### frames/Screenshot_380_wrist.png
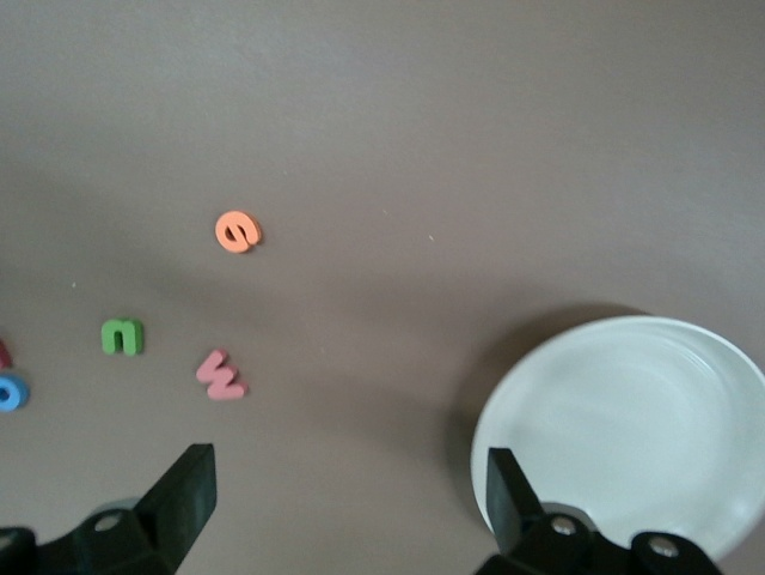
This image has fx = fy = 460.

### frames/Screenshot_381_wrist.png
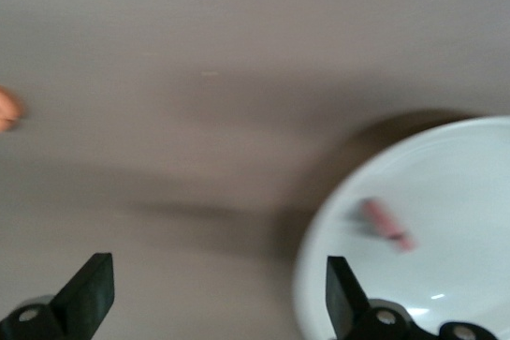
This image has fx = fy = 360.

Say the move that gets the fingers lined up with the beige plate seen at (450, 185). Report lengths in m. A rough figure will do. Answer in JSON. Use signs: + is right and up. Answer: {"right_m": 0.14, "up_m": 0.02}
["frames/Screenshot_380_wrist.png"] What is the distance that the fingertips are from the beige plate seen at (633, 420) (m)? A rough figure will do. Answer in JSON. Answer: {"value_m": 0.24}
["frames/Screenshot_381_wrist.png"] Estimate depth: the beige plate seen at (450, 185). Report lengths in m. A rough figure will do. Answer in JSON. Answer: {"value_m": 0.22}
